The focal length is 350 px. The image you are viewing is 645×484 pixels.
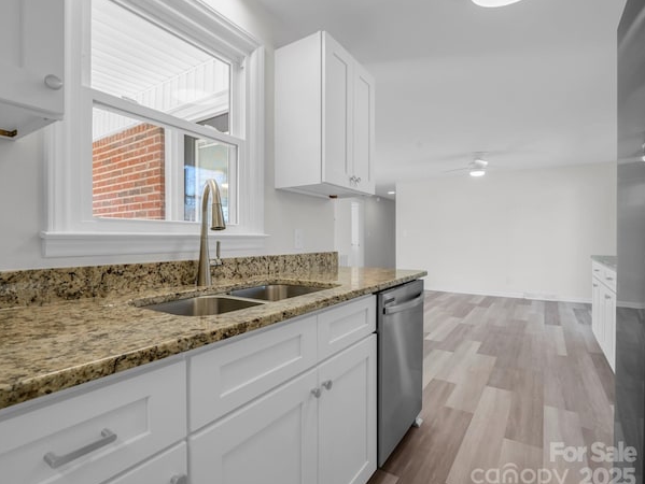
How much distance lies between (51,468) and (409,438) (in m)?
1.86

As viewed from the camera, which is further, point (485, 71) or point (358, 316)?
point (485, 71)

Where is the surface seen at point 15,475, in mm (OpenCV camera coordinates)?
(-443, 338, 491)

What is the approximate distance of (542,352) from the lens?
3440mm

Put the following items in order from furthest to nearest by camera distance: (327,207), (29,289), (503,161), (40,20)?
(503,161), (327,207), (29,289), (40,20)

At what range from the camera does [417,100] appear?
10.8 ft

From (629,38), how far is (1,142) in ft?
6.10

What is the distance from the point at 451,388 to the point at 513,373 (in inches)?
26.7

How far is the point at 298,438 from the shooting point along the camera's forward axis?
1.08m

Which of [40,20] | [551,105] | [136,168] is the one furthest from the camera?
[551,105]

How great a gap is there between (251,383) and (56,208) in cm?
87

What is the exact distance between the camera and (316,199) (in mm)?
2426

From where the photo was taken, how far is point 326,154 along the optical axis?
187cm

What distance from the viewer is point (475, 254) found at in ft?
22.5

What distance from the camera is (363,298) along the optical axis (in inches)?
57.8

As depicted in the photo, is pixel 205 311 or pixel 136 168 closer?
pixel 205 311

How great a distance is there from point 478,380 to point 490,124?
2.73 metres

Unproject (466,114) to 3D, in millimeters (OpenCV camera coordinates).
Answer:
(1477, -1307, 3628)

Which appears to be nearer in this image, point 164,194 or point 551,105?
point 164,194

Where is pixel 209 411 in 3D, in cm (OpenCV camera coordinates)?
(-25, 38, 77)

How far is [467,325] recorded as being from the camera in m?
4.47

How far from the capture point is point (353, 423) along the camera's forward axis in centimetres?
139

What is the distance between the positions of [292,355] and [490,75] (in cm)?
280
